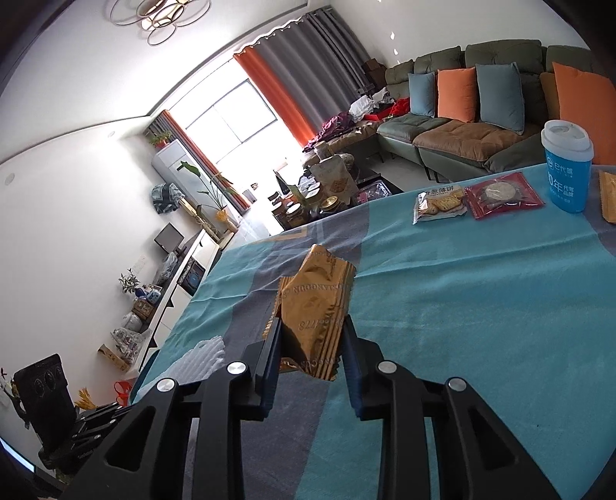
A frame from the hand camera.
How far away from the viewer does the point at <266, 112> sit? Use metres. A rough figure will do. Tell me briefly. 3.2 meters or so.
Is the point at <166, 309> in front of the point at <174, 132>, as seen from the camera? Yep
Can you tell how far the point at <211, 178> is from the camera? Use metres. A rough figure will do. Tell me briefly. Somewhere near 3.2 meters.
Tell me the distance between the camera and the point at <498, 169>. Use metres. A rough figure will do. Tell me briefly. 0.7 meters, roughly.
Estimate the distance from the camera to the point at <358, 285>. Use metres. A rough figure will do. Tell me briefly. Depth: 0.2 meters.
